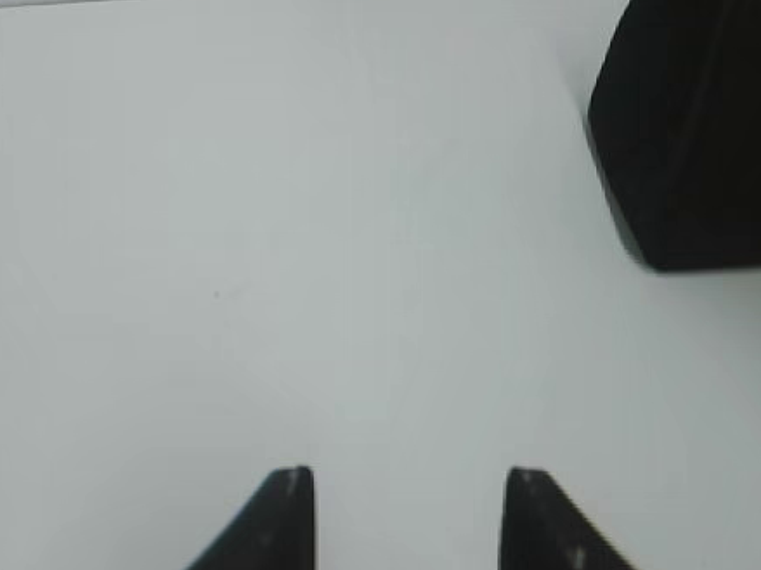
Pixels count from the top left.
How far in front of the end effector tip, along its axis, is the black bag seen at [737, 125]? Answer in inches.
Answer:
11.7
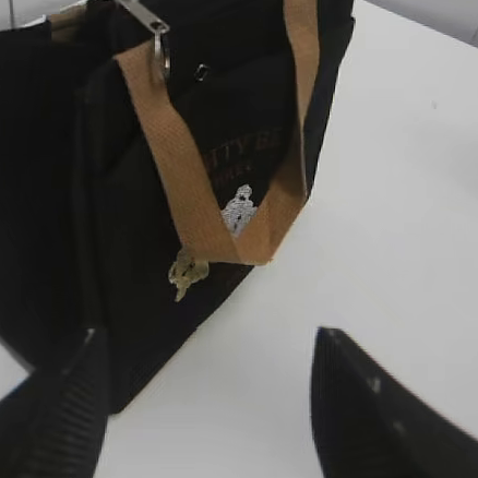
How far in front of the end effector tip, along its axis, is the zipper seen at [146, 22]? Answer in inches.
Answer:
4.4
